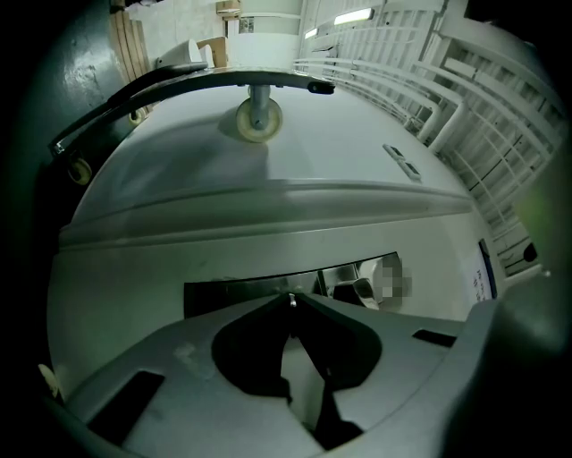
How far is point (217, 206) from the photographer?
0.687ft

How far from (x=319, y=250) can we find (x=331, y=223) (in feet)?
0.186

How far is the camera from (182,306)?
13.5 centimetres

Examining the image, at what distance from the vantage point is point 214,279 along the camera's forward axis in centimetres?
15.6

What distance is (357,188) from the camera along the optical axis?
0.861ft

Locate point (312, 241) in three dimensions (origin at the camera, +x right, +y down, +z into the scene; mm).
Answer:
(35, 20, 194)

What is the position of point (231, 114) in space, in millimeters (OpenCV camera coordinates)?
(-246, -499, 460)

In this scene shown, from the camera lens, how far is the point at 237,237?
18.8 centimetres

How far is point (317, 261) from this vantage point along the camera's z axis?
179mm

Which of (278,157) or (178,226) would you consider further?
(278,157)

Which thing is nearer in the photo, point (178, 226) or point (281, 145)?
point (178, 226)

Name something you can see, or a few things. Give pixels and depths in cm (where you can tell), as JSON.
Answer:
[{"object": "plate", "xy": [242, 291], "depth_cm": 14.4}, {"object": "small silver key", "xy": [292, 304]}]

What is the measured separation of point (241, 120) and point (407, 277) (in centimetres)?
48.9

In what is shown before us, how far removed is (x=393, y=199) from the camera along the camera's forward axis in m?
0.265

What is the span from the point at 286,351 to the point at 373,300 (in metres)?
0.118

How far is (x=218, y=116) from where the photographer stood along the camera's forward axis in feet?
1.459

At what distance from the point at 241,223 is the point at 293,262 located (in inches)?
3.88

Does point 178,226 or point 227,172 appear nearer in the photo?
point 178,226
